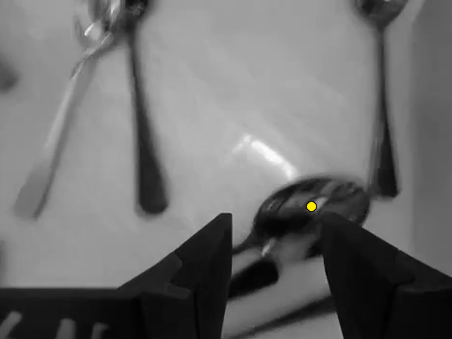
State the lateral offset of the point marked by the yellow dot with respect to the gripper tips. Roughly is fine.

right by 25 mm

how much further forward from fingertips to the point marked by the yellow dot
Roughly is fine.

approx. 51 mm

